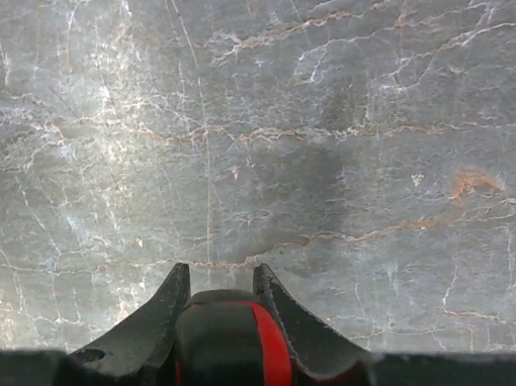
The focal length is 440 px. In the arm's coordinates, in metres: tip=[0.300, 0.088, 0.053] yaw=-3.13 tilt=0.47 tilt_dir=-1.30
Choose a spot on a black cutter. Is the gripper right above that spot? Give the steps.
Black cutter: pixel (221, 380)
Where the gripper would land: (239, 216)
Error right in the image ~ 0.009 m, ignoring height (the point only appears left of the landing spot because of the viewpoint)
Error up in the image ~ 0.020 m, ignoring height (the point only appears below the landing spot because of the viewpoint)
Image right, in the arm's axes = (cos(yaw), sin(yaw)) = (cos(-3.13), sin(-3.13)) = (-1.000, -0.012)
Image up, in the arm's axes = (-sin(yaw), cos(yaw)) = (0.012, -1.000)
Move = error right * image right + error up * image up = 0.009 * (-1.000, -0.012) + 0.020 * (0.012, -1.000) = (-0.009, -0.020) m
Target = tip + move = (0.300, 0.088) + (-0.009, -0.020) = (0.291, 0.068) m
Distance to move = sqrt((-0.009)**2 + (-0.020)**2) = 0.022 m
Lined up (within 0.02 m)? 0.022 >= 0.02, so no
